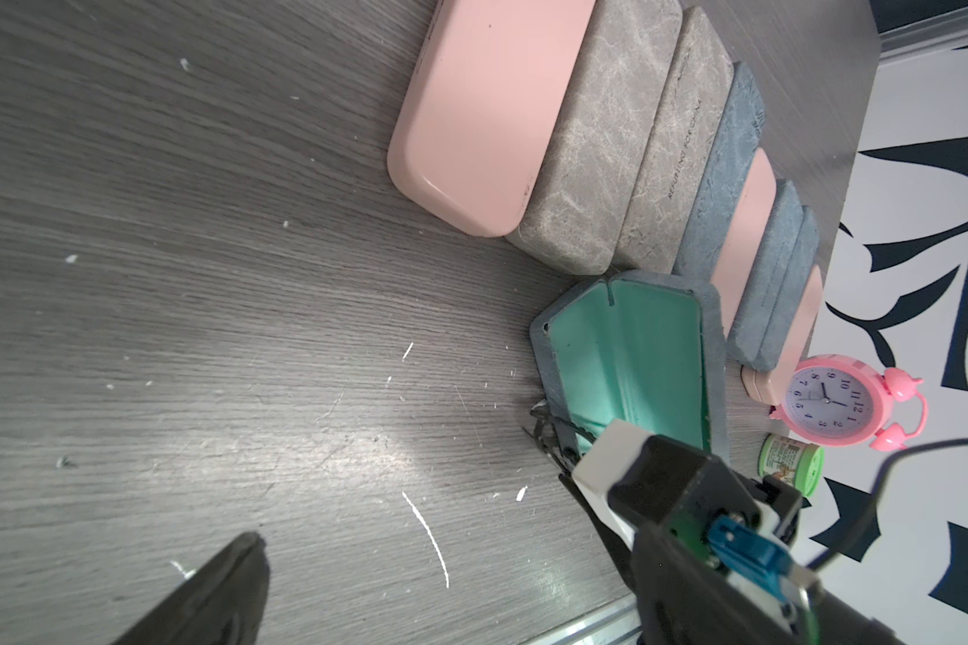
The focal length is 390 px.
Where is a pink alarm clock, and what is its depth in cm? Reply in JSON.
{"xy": [838, 399], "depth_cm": 48.3}
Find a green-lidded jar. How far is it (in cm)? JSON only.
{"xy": [792, 460], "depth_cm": 51.1}
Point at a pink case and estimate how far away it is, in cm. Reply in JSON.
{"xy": [479, 112], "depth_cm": 16.4}
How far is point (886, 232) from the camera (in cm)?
58.5
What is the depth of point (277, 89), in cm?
15.1
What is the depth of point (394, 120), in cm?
17.9
